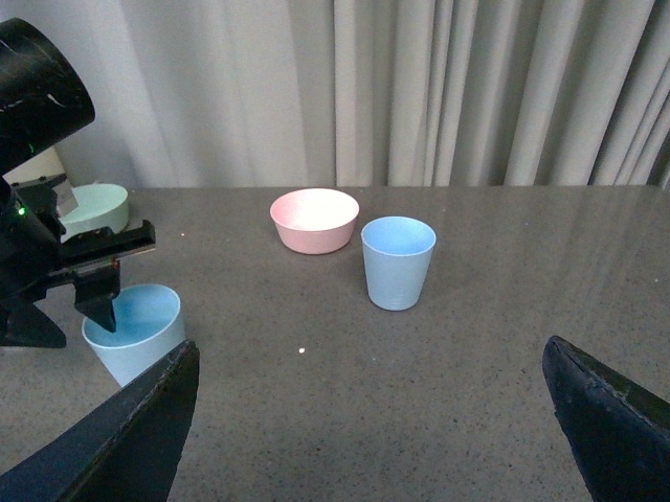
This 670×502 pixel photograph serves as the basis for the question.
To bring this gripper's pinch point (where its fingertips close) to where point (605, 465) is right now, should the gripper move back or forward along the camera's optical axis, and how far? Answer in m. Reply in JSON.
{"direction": "back", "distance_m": 0.020}

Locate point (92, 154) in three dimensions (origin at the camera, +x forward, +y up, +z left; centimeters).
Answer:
(73.2, 18.0, 43.0)

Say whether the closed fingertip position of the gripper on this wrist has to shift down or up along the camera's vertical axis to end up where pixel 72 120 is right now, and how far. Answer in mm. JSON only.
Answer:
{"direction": "up", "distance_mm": 98}

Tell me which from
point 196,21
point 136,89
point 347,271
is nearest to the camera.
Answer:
point 347,271

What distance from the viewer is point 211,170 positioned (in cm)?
75.3

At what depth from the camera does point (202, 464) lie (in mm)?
316

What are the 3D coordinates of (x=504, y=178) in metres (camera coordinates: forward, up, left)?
(0.760, 0.142, -0.309)

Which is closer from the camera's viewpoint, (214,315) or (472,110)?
(214,315)

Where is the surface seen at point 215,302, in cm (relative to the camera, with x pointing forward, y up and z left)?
(47.9, -5.4, 13.8)

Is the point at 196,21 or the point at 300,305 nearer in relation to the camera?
the point at 300,305

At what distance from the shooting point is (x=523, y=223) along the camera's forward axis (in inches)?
24.94

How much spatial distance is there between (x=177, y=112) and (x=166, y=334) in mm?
475

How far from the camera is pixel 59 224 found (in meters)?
0.31

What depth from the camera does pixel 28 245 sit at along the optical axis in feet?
0.87

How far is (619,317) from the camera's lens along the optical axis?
0.45 meters

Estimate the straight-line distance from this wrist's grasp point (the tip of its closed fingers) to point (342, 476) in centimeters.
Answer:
25.2

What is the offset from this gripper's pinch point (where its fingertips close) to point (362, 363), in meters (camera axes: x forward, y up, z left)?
(0.300, -0.081, -0.018)

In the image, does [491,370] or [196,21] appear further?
[196,21]

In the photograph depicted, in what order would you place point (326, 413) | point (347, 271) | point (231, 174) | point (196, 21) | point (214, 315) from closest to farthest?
point (326, 413), point (214, 315), point (347, 271), point (196, 21), point (231, 174)

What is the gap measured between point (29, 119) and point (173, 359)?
20.3 centimetres

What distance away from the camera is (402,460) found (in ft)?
1.04

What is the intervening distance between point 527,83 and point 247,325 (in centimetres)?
56.3

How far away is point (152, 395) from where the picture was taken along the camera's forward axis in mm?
77

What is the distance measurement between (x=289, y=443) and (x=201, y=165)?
55.6 cm

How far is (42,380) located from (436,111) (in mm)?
614

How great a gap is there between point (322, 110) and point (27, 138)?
506 mm

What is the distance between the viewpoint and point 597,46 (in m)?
0.60
